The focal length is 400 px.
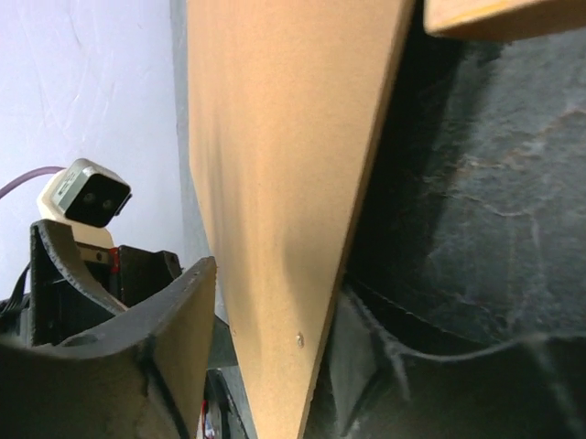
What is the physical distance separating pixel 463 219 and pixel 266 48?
0.372 ft

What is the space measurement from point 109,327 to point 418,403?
62mm

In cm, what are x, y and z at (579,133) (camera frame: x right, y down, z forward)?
(4.8, -1.5, 6.9)

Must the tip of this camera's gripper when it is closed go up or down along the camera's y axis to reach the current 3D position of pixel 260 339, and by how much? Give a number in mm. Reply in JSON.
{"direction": "down", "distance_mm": 47}

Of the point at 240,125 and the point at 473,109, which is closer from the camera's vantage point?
the point at 473,109

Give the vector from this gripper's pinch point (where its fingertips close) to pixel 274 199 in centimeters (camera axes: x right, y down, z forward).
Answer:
(0.2, -2.5, 1.5)

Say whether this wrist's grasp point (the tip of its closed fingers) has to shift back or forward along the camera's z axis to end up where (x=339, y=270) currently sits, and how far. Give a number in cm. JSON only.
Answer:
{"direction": "back", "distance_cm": 3.8}

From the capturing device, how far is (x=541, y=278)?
77 millimetres

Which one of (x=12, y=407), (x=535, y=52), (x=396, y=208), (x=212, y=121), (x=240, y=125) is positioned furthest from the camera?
(x=212, y=121)

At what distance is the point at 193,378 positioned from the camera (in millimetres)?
106

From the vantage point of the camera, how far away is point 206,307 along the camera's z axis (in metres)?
0.12

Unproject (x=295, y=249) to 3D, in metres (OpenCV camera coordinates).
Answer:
(0.001, 0.011, 0.142)

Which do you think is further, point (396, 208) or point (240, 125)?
point (240, 125)

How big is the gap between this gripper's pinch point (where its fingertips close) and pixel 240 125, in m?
0.10

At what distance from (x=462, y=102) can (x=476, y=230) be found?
29 millimetres

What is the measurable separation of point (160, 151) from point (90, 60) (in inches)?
7.06

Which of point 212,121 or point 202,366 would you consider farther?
point 212,121

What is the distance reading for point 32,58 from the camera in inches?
23.32

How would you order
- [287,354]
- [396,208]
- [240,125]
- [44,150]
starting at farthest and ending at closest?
[44,150]
[240,125]
[287,354]
[396,208]

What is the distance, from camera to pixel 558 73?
0.07 m

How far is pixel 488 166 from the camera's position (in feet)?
0.28

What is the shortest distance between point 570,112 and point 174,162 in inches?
27.06

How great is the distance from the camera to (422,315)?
0.359 feet

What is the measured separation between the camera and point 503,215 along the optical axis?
83 mm

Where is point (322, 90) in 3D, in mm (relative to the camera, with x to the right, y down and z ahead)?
(8, -37, 113)

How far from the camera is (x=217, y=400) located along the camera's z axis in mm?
393

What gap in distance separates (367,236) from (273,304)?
0.208 ft
